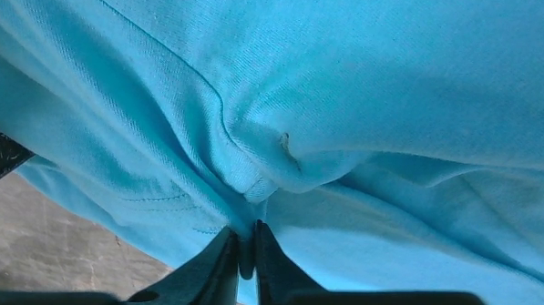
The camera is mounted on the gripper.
I need the distance between the fingertips and the cloth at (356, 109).
Options: 14 cm | 2 cm | 4 cm | 7 cm
Answer: 7 cm
